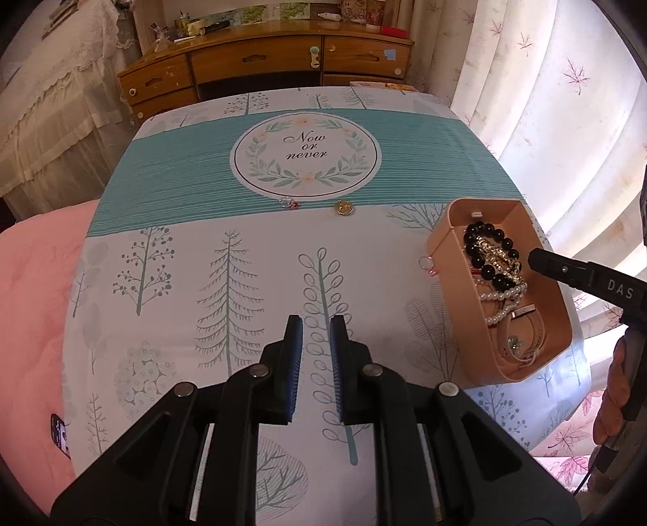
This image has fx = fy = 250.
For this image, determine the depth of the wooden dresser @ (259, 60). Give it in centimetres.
68.6
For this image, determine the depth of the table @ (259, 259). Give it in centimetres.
22.7
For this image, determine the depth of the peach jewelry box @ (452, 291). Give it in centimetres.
19.5
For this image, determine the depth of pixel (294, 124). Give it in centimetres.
34.4
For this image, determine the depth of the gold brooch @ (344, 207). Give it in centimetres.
25.5
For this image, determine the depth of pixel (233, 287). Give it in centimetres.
21.3
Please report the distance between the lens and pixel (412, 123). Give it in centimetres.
36.4
